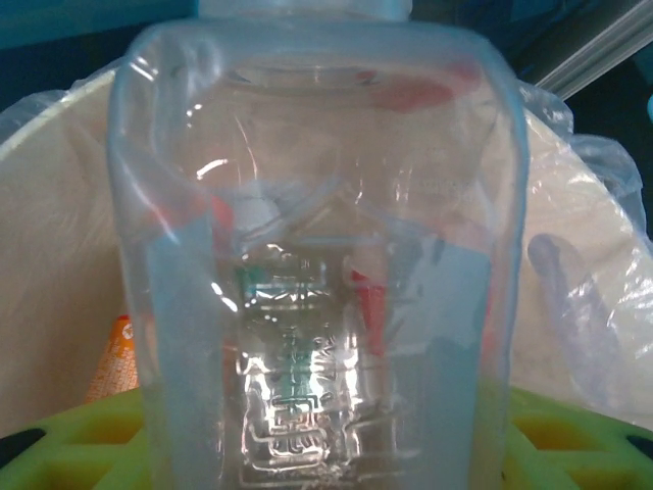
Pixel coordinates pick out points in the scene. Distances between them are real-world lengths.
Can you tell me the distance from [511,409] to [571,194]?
0.137 metres

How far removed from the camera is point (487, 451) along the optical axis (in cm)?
6.5

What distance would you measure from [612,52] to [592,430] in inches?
22.14

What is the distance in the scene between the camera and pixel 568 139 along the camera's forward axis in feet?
0.542

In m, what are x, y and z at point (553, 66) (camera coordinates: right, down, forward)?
(0.283, -0.221, 0.490)

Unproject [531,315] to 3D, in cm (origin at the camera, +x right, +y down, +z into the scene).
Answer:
(10.7, 3.7, 20.6)

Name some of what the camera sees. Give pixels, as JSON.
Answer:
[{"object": "clear plastic bottle", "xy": [316, 255]}]

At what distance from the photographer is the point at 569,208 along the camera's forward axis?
175 millimetres

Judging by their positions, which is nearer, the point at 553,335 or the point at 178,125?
the point at 178,125

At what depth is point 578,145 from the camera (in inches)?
6.51

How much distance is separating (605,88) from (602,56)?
4.8 cm

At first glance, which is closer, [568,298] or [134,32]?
[134,32]

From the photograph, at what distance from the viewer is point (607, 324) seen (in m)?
0.175

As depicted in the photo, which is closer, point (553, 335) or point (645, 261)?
point (645, 261)

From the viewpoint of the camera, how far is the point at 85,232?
14.7 cm

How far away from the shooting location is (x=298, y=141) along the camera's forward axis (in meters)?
0.112

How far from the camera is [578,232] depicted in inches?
6.88

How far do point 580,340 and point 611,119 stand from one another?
18.23 inches
